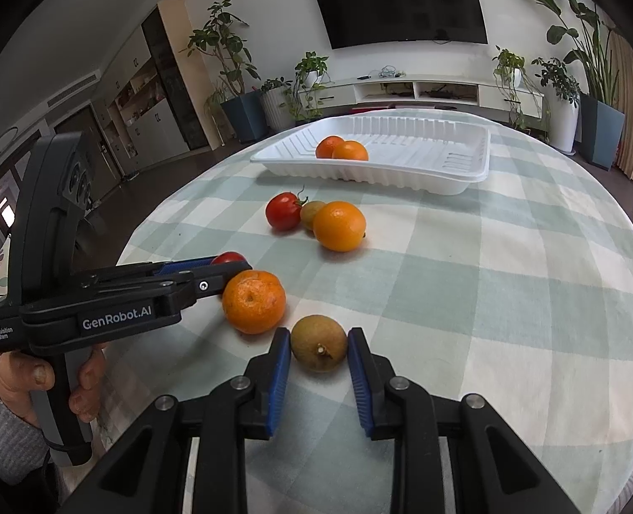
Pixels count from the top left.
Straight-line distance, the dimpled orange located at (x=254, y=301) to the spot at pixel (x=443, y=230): 141 mm.
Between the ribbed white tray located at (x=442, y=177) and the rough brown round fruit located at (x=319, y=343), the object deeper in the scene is the ribbed white tray.
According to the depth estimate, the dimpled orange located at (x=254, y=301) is 137 mm from the camera.
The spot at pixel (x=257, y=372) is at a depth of 84 mm.
